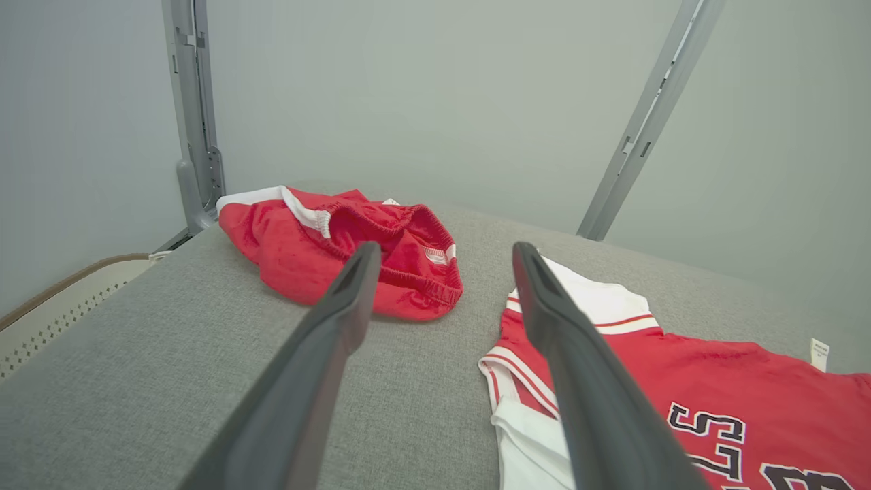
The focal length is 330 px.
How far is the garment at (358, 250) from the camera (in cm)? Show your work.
Real size: about 23.2 cm
Opposite edges: (224, 230), (456, 266)
Size in the image = sqrt((456 - 224)^2 + (266 - 230)^2) = 235 px
Distance from the camera = focal length * real size / size in the image = 330 * 23.2 / 235 = 32.6 cm
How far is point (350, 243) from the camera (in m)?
0.319
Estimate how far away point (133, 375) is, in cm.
22.0
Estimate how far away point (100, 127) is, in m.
0.518
